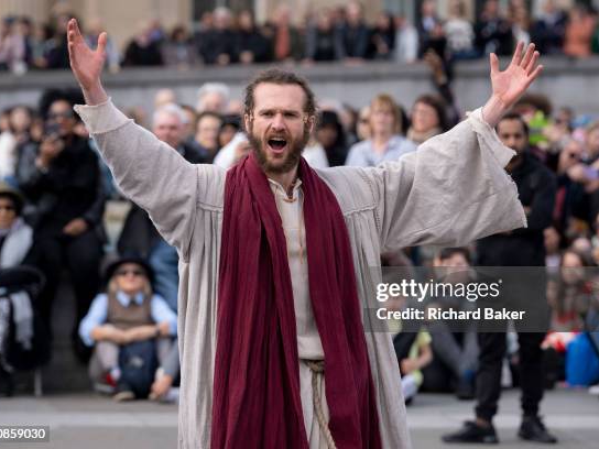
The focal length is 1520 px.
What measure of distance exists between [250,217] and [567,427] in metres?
4.87

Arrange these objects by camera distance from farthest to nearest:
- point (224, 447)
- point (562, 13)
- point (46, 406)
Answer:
point (562, 13)
point (46, 406)
point (224, 447)

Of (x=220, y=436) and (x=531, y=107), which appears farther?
(x=531, y=107)

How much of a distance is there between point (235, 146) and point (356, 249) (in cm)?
518

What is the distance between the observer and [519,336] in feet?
30.6

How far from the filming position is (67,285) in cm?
1170

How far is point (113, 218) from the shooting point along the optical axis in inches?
599

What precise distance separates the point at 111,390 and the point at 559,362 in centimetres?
336

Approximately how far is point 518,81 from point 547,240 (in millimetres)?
6718

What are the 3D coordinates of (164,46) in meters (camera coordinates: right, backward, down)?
(-2.05, -23.08, -2.70)

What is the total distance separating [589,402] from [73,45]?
633 cm

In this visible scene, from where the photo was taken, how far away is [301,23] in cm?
2314

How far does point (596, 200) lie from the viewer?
44.0 ft

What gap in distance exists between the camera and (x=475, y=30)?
20.3 metres

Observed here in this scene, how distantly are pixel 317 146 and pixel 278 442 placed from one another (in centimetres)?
652

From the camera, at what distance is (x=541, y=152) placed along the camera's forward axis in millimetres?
11504

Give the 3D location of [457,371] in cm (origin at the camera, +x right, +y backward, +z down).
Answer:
(114, -1096, 106)

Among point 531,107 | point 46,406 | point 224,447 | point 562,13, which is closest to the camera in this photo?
point 224,447

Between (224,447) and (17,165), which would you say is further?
(17,165)

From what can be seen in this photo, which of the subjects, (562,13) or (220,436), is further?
(562,13)

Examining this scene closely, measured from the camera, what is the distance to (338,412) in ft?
17.6

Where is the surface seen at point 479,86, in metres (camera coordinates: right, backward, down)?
(2.41, -20.35, -1.85)

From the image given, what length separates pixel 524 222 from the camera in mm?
5803
